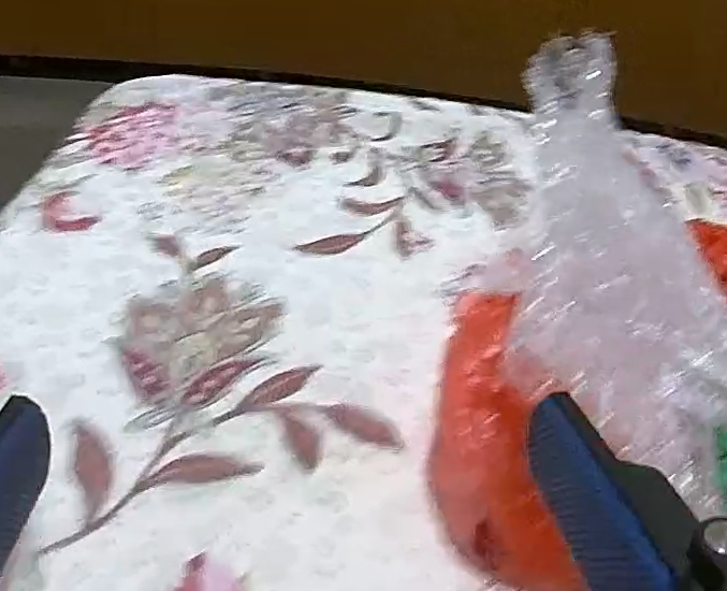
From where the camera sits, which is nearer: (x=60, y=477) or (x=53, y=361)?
(x=60, y=477)

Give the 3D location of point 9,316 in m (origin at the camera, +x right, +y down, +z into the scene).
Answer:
(-0.154, 0.012, 0.259)

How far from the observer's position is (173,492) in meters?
0.210

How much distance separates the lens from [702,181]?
1.485ft

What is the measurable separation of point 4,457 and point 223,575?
0.122 m

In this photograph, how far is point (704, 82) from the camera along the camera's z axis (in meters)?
1.635

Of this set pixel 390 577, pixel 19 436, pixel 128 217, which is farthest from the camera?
pixel 128 217

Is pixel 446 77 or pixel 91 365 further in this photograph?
pixel 446 77

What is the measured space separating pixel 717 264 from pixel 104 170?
33.5 cm

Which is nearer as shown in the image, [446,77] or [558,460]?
[558,460]

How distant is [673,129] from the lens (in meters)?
1.740

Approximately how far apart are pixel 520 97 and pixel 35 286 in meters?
1.608

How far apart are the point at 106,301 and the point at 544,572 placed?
0.690ft

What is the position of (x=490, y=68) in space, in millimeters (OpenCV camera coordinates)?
(341, -584, 1631)

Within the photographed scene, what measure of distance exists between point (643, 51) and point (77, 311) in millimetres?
1722

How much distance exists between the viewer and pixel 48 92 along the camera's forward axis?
157.1cm

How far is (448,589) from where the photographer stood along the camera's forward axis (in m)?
0.197

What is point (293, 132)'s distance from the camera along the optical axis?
420 millimetres

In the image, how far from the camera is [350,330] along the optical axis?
0.288 metres

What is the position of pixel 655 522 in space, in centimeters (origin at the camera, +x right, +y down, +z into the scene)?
(4.0, 3.1, 8.0)

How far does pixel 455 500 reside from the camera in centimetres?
20.6

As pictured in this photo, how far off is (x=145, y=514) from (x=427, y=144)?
0.311 metres

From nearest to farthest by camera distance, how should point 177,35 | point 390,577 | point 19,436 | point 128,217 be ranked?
point 19,436, point 390,577, point 128,217, point 177,35
